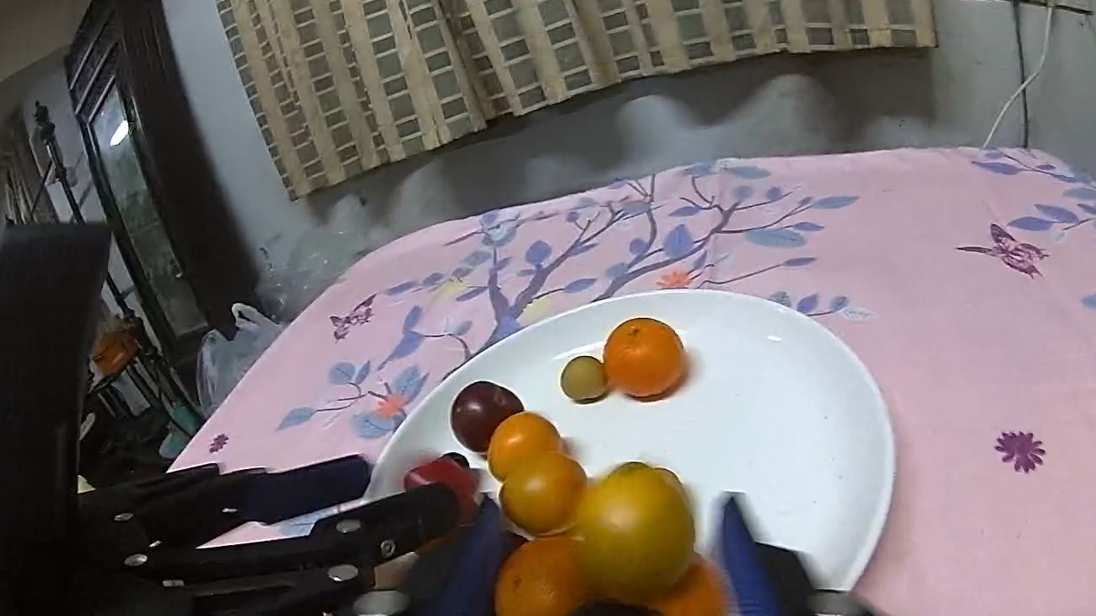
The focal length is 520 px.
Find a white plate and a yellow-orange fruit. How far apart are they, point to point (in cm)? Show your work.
White plate: pixel (802, 424), depth ≈ 23.5 cm
Yellow-orange fruit: pixel (635, 532), depth ≈ 14.5 cm
Difference across the image ≈ 8.6 cm
Depth difference = 23.5 − 14.5 = 9.0 cm
Straight-line distance = √(difference across the image² + depth difference²) = √(8.6² + 9.0²) = 12.4 cm
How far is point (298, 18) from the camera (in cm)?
76.9
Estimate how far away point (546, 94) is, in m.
0.764
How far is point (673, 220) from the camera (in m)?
0.437
